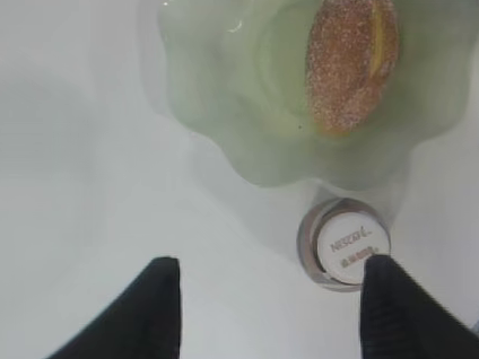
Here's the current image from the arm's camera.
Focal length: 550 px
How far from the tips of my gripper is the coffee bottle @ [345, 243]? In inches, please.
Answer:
5.2 in.
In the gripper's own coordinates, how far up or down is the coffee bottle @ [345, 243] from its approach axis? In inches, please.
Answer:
Down 2.2 in.
